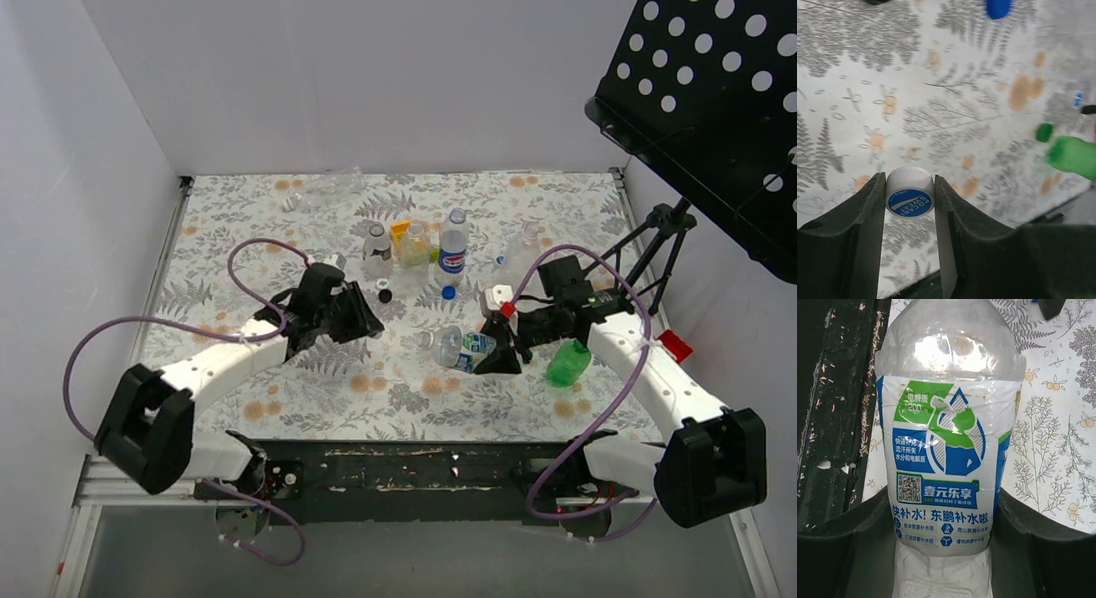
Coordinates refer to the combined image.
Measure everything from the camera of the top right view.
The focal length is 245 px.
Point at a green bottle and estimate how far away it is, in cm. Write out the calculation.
Location: (1086, 160)
Edges: (1081, 174), (1088, 142)
Span in the image = sqrt((1088 - 1081)^2 + (174 - 142)^2) = 33 px
True span ≈ 5.4 cm
Depth = focal length * true span / span in the image = 245 * 5.4 / 33 = 40.1 cm
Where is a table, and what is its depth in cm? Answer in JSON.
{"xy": [812, 75], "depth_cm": 17.5}
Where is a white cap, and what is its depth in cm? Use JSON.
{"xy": [910, 193], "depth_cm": 13.3}
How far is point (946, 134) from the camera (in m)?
0.268
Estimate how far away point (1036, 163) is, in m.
0.406
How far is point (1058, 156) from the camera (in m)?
0.411
